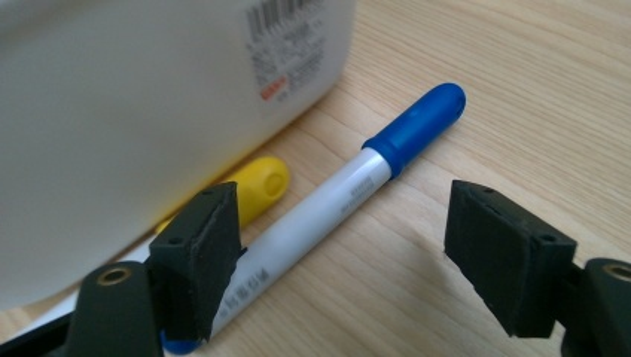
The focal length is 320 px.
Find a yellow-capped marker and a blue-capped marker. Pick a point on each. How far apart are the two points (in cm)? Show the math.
Yellow-capped marker: at (261, 179), depth ≈ 10.9 cm
Blue-capped marker: at (295, 234), depth ≈ 10.2 cm
Difference across the image ≈ 2.1 cm
Depth difference = 10.9 - 10.2 = 0.7 cm
Distance = sqrt(difference across the image^2 + depth difference^2) = sqrt(2.1^2 + 0.7^2) = 2.2 cm
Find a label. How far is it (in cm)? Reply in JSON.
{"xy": [283, 21], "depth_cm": 8.2}
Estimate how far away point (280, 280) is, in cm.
11.0
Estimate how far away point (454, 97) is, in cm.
12.0
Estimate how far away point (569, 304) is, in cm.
5.9
